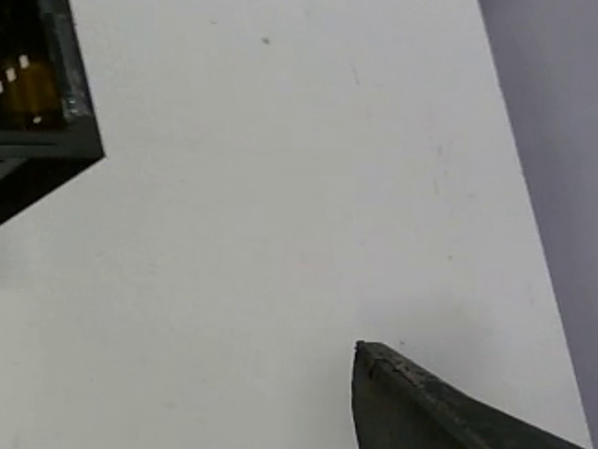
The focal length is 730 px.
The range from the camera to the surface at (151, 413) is 41.6 cm.
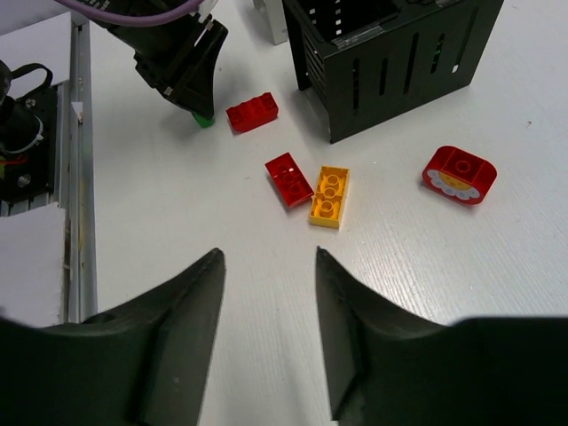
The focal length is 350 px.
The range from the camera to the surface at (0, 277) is 42.2 cm.
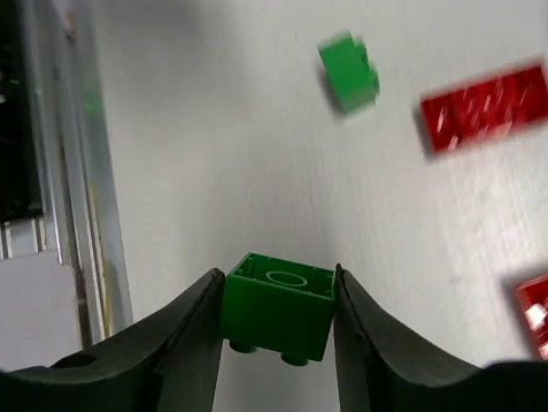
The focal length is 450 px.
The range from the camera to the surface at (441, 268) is 24.5 cm.
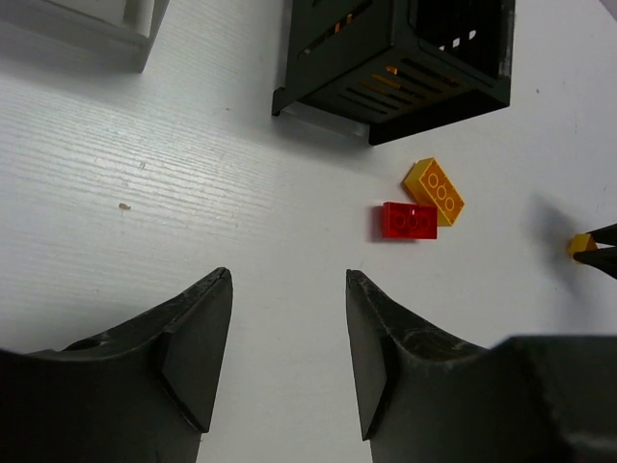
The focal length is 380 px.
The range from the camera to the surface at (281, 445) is 29.9 cm.
